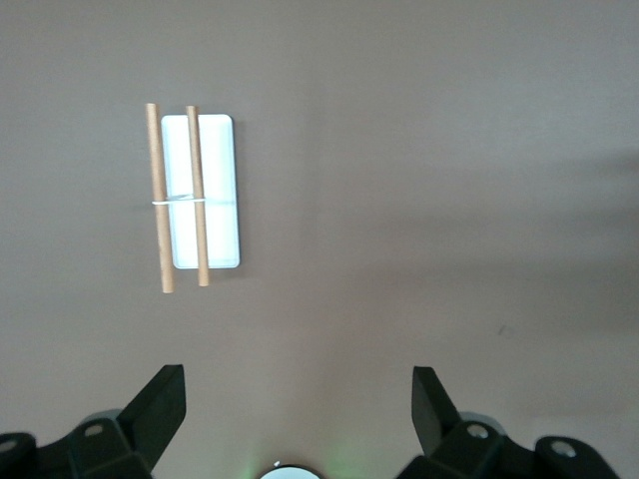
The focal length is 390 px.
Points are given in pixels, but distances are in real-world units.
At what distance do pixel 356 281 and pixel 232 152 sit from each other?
0.289 metres

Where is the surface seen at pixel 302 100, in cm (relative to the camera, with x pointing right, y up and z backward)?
(-3.2, 22.2, -59.7)

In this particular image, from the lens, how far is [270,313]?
65.3 cm

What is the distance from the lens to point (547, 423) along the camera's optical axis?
27.64 inches

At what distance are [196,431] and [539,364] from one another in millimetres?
623

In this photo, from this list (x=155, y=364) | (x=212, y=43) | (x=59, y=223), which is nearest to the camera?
(x=212, y=43)

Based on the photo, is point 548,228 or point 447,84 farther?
point 548,228

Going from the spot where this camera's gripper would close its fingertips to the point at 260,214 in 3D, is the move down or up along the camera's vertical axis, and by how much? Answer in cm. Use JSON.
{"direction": "up", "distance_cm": 11.0}

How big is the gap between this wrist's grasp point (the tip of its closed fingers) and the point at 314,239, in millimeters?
474

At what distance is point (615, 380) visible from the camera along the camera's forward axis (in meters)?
0.692

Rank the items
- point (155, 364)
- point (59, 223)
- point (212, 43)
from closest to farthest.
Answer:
point (212, 43) < point (59, 223) < point (155, 364)

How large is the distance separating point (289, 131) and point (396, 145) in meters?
0.171

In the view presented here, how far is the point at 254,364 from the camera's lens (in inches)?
26.26

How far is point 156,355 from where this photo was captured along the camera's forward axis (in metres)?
0.660

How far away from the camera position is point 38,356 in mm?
654

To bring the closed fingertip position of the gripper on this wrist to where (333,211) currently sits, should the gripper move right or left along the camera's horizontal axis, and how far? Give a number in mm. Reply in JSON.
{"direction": "right", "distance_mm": 29}

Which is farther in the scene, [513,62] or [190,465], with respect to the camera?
[190,465]

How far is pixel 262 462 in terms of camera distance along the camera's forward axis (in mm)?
698

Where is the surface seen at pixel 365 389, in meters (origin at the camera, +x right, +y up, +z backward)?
(0.076, -0.257, -0.681)

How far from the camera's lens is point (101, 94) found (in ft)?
1.926

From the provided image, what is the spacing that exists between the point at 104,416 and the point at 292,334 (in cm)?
54.7

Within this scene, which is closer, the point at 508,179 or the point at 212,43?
the point at 212,43

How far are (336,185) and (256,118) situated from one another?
16.3 centimetres

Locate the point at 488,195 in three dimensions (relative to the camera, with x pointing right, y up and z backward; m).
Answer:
(0.271, 0.080, -0.629)

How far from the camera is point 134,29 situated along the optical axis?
0.573 metres

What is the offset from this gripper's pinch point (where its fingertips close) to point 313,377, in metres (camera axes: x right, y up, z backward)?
(-0.006, -0.171, -0.510)

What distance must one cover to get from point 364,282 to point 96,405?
516 mm
